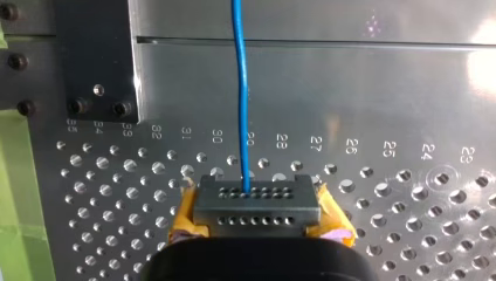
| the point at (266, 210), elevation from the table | 4.1 inches |
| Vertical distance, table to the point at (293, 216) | 4.1 inches |
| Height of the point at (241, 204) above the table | 4.1 inches |
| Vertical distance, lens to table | 7.9 inches |
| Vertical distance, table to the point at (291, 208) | 4.0 inches |
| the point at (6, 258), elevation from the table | 0.0 inches |
